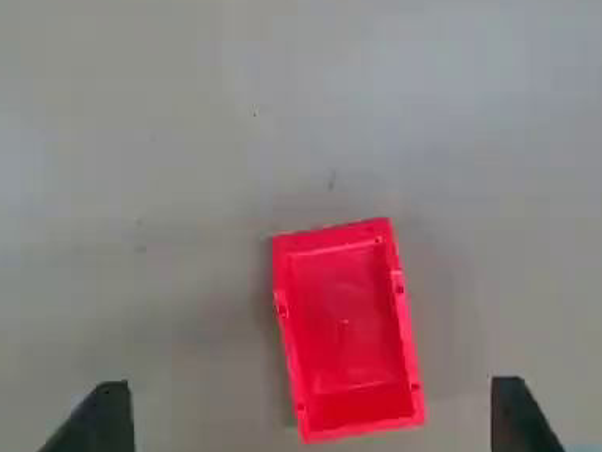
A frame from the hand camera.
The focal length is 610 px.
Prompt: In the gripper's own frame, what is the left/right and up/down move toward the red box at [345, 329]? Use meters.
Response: right: 0.003 m, then down: 0.151 m

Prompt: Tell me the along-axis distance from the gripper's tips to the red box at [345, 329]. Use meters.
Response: 0.422 m

